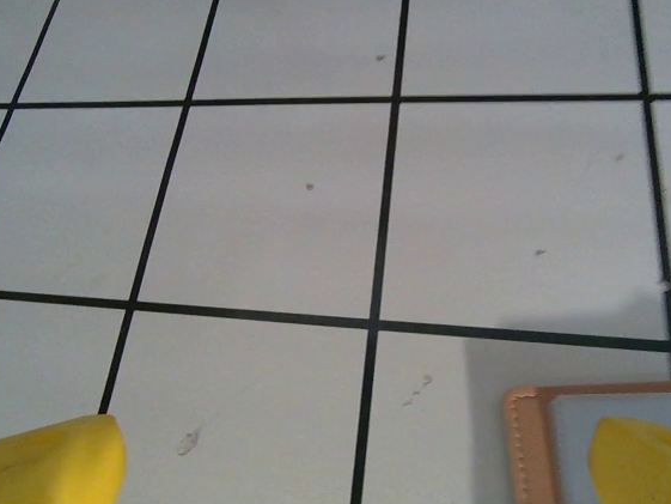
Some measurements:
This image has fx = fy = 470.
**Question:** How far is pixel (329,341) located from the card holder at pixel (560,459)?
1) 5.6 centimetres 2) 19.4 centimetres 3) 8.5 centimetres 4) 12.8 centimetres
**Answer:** 3)

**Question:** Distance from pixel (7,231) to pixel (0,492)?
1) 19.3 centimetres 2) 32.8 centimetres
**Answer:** 1)

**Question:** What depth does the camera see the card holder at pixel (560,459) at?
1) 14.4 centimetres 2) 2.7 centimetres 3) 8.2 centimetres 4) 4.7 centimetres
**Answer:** 1)

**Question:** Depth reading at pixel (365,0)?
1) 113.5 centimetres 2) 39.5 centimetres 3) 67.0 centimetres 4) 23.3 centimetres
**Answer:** 4)

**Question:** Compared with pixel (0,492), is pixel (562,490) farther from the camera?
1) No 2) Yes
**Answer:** 2)

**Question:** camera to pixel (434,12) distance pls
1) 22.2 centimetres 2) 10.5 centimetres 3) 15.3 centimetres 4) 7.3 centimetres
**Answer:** 1)

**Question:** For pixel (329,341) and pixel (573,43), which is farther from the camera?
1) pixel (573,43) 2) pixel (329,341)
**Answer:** 1)

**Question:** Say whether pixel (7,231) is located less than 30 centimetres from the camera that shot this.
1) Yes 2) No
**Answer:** 1)

